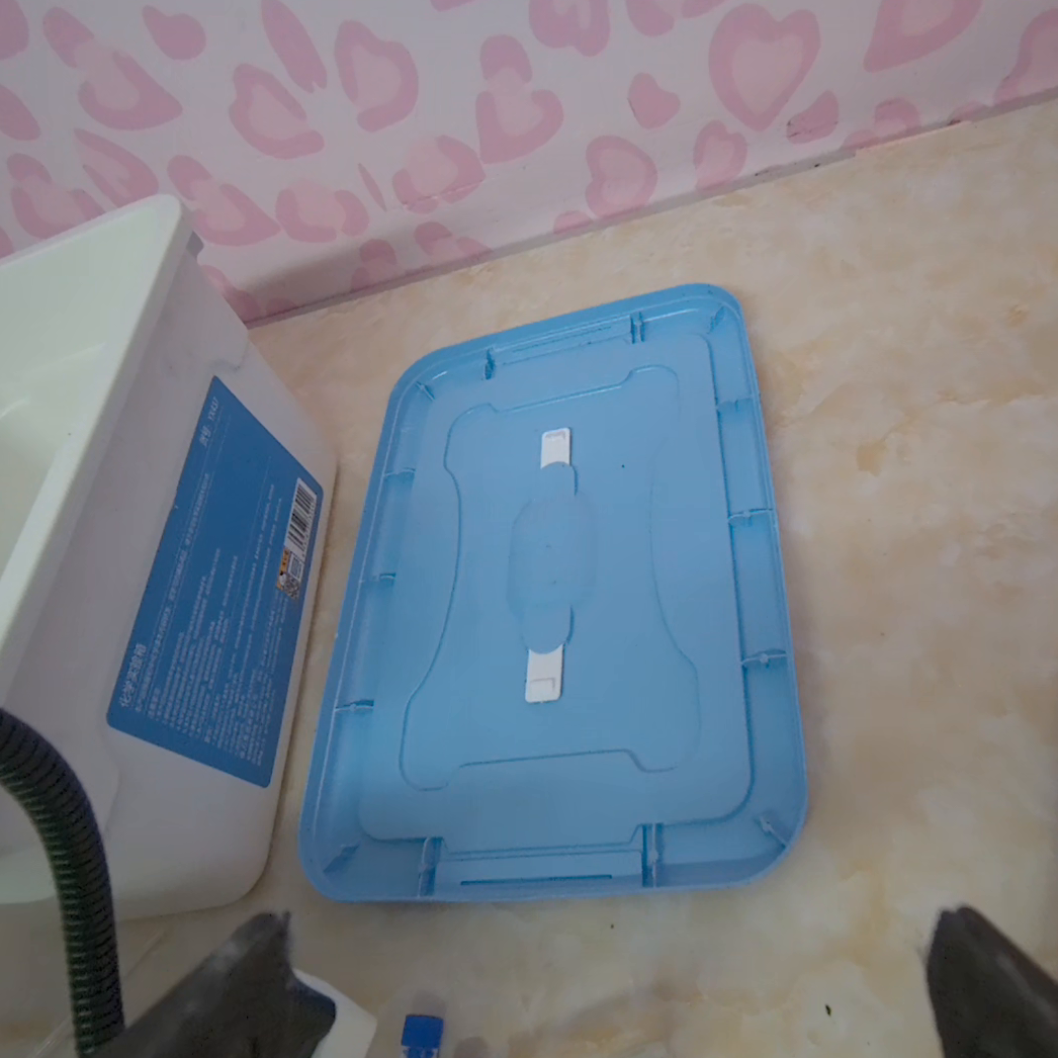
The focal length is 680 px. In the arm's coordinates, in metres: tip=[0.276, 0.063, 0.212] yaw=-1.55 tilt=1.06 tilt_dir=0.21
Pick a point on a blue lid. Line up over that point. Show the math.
Blue lid: pixel (562, 721)
Spot straight below the gripper: (767, 993)
Offset right in the image ≈ -0.084 m
Offset up in the image ≈ 0.108 m
Image right, in the arm's axes = (cos(yaw), sin(yaw)) = (cos(-1.55), sin(-1.55)) = (0.021, -1.000)
Image up, in the arm's axes = (-sin(yaw), cos(yaw)) = (1.000, 0.021)
Move = offset right × image right + offset up × image up = -0.084 × (0.021, -1.000) + 0.108 × (1.000, 0.021) = (0.106, 0.086) m
Goal = tip + move = (0.276, 0.063) + (0.106, 0.086) = (0.382, 0.149) m
Length of the move = √(0.106² + 0.086²) = 0.136 m
Lined up to begin with (within 0.02 m)? 0.136 ≥ 0.02, so no
